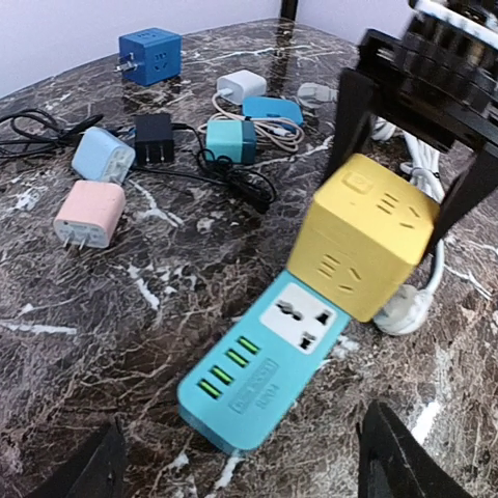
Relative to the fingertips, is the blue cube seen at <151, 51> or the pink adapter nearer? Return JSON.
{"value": "pink adapter"}

